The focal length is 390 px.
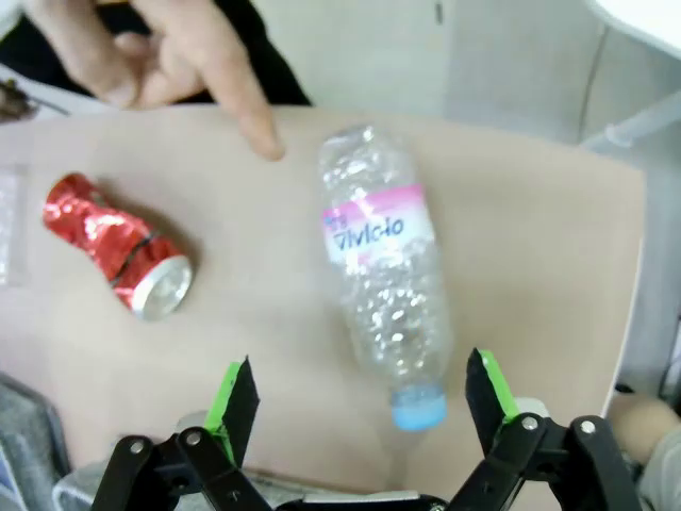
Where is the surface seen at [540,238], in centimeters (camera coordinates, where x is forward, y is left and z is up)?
(22.3, -12.7, 1.6)

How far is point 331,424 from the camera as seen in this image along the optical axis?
249 millimetres

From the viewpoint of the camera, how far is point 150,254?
224 millimetres

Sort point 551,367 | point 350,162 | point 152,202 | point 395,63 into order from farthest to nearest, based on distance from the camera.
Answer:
point 395,63 > point 152,202 > point 551,367 > point 350,162

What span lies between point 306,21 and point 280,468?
131.8 centimetres

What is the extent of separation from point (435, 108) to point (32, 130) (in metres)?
1.054

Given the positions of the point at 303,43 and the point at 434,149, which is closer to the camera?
the point at 434,149

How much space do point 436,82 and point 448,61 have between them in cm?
8.8

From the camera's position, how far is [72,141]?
0.277m

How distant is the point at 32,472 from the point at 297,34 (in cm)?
133.6

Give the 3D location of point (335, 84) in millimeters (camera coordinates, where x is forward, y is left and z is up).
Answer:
(1136, 9, 562)

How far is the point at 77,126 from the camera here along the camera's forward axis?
27.7 centimetres

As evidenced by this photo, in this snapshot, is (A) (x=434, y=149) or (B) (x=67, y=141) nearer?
(A) (x=434, y=149)

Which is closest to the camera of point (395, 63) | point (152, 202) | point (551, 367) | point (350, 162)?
point (350, 162)

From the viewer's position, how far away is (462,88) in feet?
3.506

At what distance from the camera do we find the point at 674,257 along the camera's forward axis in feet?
3.217

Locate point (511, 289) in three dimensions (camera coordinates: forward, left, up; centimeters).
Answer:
(22.7, -10.8, -1.6)

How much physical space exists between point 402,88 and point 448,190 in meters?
1.007

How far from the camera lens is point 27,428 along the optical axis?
253 mm

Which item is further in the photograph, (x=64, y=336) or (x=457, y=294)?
(x=64, y=336)

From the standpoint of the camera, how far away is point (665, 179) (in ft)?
3.203

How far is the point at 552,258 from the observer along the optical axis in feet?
0.729

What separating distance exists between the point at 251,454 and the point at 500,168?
0.858 feet
